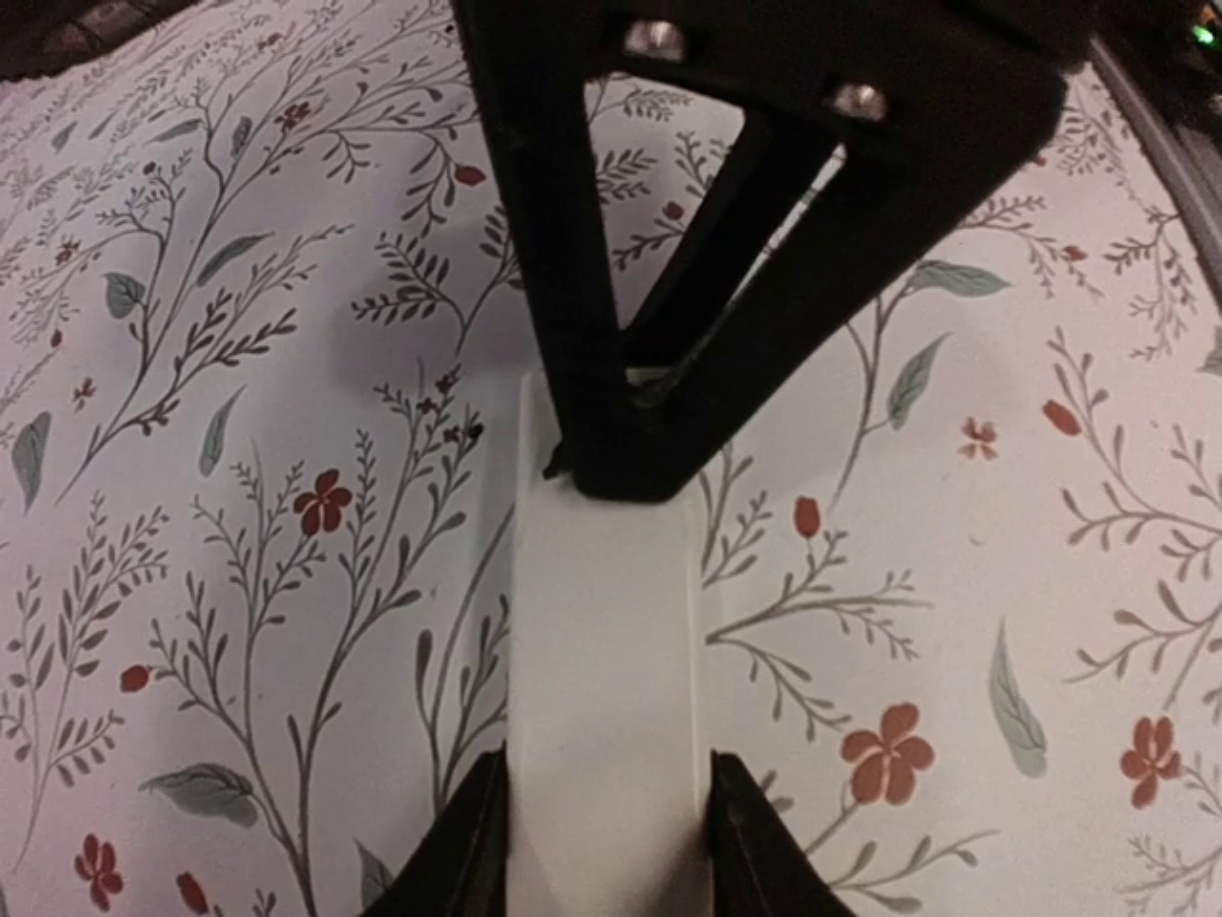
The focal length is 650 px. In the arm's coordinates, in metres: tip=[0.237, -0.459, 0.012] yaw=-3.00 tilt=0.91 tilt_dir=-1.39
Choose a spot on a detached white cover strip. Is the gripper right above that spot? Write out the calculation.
Detached white cover strip: pixel (608, 753)
Going straight down, the gripper lands at: (608, 780)
Offset right in the picture ≈ 0.001 m
Offset up in the picture ≈ 0.004 m
Picture right, in the arm's axes = (cos(yaw), sin(yaw)) = (cos(-3.00), sin(-3.00)) = (-0.990, -0.141)
Picture up, in the arm's axes = (-sin(yaw), cos(yaw)) = (0.141, -0.990)
Move = offset right × picture right + offset up × picture up = 0.001 × (-0.990, -0.141) + 0.004 × (0.141, -0.990) = (0.000, -0.004) m
Target = tip + move = (0.237, -0.459) + (0.000, -0.004) = (0.237, -0.463) m
Length of the move = √(0.000² + (-0.004)²) = 0.004 m
Lined up (within 0.02 m)? 0.004 < 0.02, so yes
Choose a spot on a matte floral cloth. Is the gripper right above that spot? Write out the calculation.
Matte floral cloth: pixel (264, 342)
Going straight down, the gripper lands at: (608, 780)
Offset right in the picture ≈ -0.090 m
Offset up in the picture ≈ 0.098 m
Picture right, in the arm's axes = (cos(yaw), sin(yaw)) = (cos(-3.00), sin(-3.00)) = (-0.990, -0.141)
Picture up, in the arm's axes = (-sin(yaw), cos(yaw)) = (0.141, -0.990)
Move = offset right × picture right + offset up × picture up = -0.090 × (-0.990, -0.141) + 0.098 × (0.141, -0.990) = (0.103, -0.084) m
Target = tip + move = (0.237, -0.459) + (0.103, -0.084) = (0.340, -0.543) m
Length of the move = √(0.103² + (-0.084)²) = 0.133 m
Lined up (within 0.02 m)? 0.133 ≥ 0.02, so no
